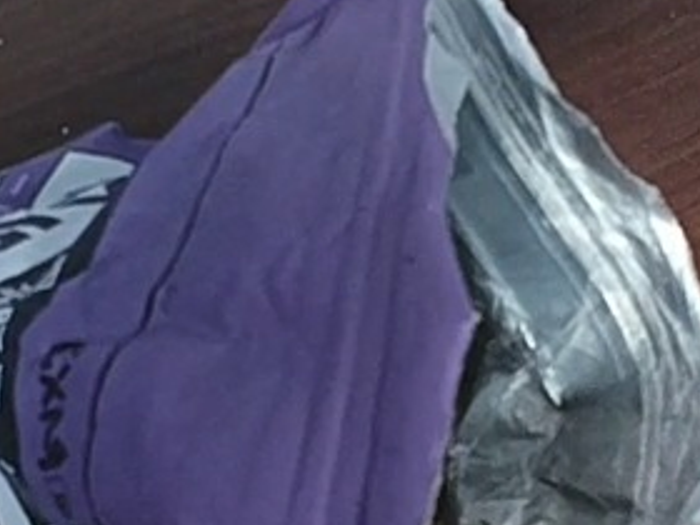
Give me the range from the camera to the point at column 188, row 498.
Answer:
About 9.6 cm
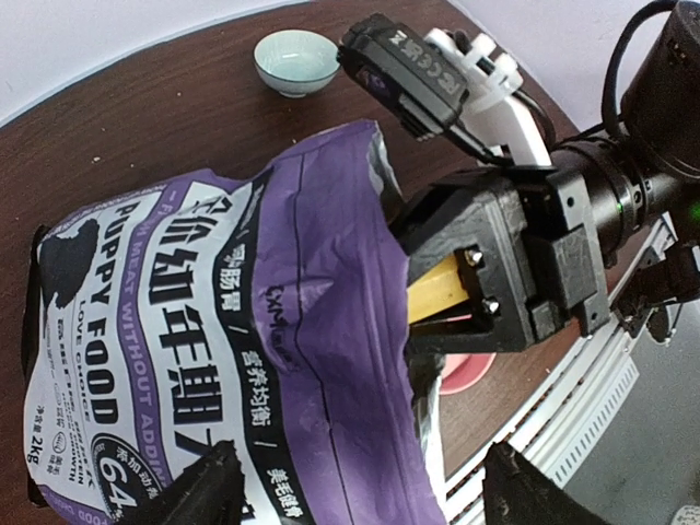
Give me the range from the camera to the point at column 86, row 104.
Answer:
About 37.7 cm
